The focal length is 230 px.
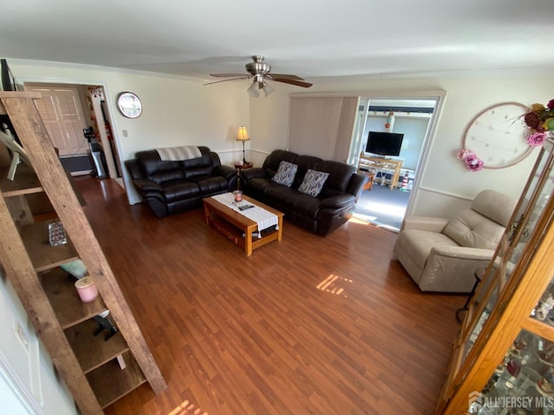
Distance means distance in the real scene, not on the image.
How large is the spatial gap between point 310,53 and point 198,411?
9.43 ft

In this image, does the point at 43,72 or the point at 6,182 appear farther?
the point at 43,72

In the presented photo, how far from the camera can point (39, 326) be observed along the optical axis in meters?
1.01

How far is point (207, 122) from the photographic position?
4.87m

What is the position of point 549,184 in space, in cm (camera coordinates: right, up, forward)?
(144, 12, 118)

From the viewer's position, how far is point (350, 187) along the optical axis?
11.9ft

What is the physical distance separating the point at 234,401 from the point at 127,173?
13.0 feet

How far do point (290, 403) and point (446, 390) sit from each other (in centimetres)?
96

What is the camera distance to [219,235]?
10.9ft

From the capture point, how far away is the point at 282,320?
2035mm

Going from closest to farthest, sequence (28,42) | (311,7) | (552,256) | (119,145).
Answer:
(552,256) → (311,7) → (28,42) → (119,145)

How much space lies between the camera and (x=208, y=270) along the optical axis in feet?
8.56

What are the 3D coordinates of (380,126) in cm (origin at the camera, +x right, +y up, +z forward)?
(309, 242, 671)

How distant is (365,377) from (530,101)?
124 inches

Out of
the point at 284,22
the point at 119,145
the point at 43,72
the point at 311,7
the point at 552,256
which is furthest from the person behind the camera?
the point at 119,145

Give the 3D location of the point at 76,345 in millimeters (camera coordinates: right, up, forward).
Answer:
(-1147, -790, 1308)

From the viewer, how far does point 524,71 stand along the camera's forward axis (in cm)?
227

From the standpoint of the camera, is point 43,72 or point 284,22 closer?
point 284,22

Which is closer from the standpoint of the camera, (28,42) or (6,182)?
(6,182)

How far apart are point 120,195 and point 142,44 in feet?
11.5

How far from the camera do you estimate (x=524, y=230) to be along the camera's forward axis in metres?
1.29

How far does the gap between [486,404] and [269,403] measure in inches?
48.0

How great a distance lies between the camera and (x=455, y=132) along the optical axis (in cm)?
280
